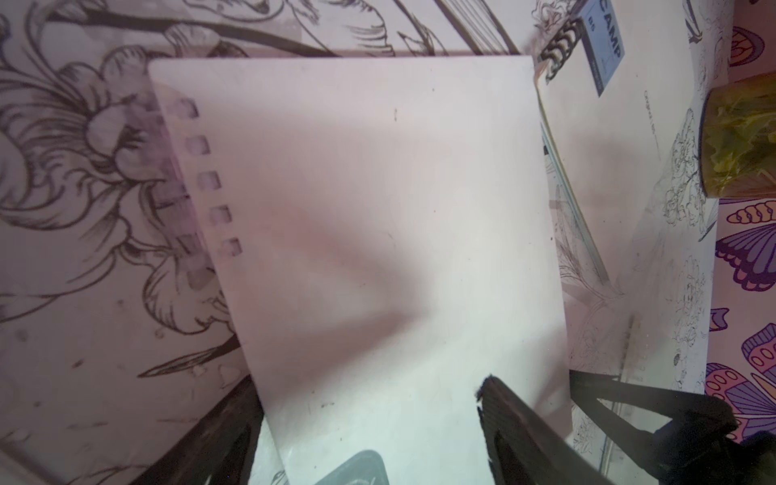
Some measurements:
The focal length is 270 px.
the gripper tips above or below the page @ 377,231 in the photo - below
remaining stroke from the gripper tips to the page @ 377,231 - 3.7 cm
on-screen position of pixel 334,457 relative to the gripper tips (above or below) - below
